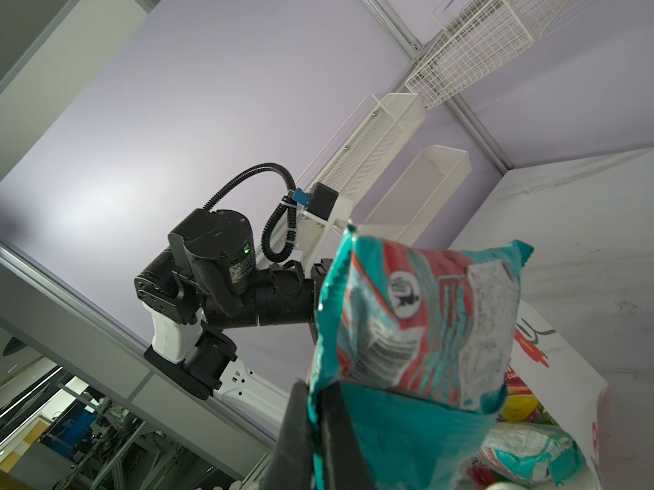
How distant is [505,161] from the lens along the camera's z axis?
2.744 ft

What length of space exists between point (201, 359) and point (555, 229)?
2.319 ft

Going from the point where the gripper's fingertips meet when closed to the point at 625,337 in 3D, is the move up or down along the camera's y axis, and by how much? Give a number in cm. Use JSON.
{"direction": "down", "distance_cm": 6.5}

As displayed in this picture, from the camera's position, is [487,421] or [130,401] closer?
[487,421]

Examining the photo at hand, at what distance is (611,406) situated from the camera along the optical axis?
1.161 feet

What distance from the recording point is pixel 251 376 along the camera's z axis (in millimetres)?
475

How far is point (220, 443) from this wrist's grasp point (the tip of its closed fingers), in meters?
1.12

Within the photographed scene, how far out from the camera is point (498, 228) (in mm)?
700

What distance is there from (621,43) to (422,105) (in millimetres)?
313

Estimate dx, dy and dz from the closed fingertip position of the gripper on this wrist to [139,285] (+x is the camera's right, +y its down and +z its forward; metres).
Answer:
(-0.189, -0.009, 0.183)

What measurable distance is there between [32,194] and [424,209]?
0.91m

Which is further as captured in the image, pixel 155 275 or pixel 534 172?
pixel 534 172

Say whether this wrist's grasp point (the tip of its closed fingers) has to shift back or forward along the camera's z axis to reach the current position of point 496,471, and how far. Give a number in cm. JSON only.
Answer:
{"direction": "forward", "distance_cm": 20.7}

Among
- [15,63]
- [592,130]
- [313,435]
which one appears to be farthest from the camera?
[15,63]

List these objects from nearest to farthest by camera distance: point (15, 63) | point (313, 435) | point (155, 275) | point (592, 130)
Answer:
point (313, 435)
point (155, 275)
point (592, 130)
point (15, 63)

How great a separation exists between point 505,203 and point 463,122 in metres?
0.25

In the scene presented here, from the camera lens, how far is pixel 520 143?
760 millimetres

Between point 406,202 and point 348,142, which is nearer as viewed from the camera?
point 348,142

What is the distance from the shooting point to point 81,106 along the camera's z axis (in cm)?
59.8

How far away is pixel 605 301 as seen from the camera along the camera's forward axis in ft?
1.41

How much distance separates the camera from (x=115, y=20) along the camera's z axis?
73.2cm

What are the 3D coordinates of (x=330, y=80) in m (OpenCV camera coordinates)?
(0.007, -0.403, 0.706)

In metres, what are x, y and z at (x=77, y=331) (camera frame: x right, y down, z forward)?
(-0.773, 0.250, 0.821)

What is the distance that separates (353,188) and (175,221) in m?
0.45

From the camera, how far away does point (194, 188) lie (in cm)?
67.1

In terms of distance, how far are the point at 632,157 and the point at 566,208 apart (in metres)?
0.13

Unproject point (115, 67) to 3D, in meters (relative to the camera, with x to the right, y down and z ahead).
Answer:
(-0.490, -0.386, 0.602)
